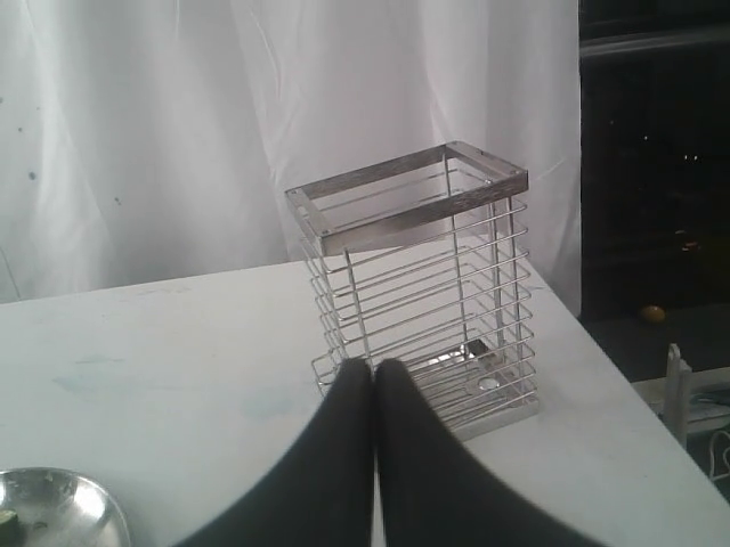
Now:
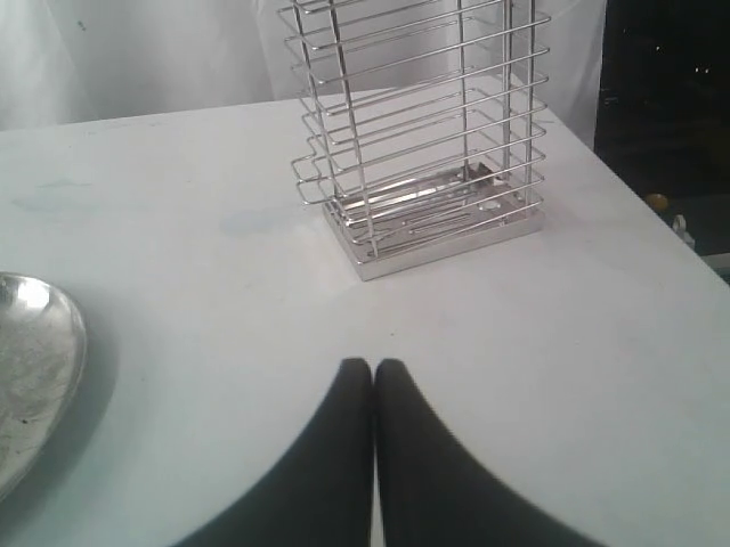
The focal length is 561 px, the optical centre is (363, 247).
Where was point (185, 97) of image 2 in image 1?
[207, 256]
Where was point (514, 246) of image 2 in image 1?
[514, 432]
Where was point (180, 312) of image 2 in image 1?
[210, 509]
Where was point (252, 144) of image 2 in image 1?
[269, 308]
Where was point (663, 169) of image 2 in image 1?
[655, 278]
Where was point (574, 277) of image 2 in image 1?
[569, 469]
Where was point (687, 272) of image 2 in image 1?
[670, 464]
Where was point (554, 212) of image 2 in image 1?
[548, 392]
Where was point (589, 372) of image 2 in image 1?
out of view
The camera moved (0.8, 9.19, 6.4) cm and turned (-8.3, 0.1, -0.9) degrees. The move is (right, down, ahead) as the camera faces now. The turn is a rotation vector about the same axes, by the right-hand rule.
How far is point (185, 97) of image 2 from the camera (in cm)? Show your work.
In image 1: (207, 256)
Lens distortion: small
With the camera's turn undone = (207, 256) rotated by (8.3, -0.1, 0.9) degrees = (205, 172)
Disparity in y = 172 - 97 = 75 px
Pixels from centre = 172 - 247 = -75 px
Depth = (focal length * move down - pixels from centre * move ahead) / disparity = (561 * 9.19 - (-75) * 6.4) / 75 = (5155.59 - (-480)) / 75 = 5635.59 / 75 = 75.1 cm
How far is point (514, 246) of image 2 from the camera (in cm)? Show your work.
In image 1: (514, 432)
Lens distortion: small
With the camera's turn undone = (514, 432) rotated by (8.3, -0.1, 0.9) degrees = (505, 348)
Disparity in y = 348 - 246 = 102 px
Pixels from centre = 348 - 247 = 101 px
Depth = (focal length * move down - pixels from centre * move ahead) / disparity = (561 * 9.19 - 101 * 6.4) / 102 = (5155.59 - 646.4) / 102 = 4509.19 / 102 = 44.2 cm
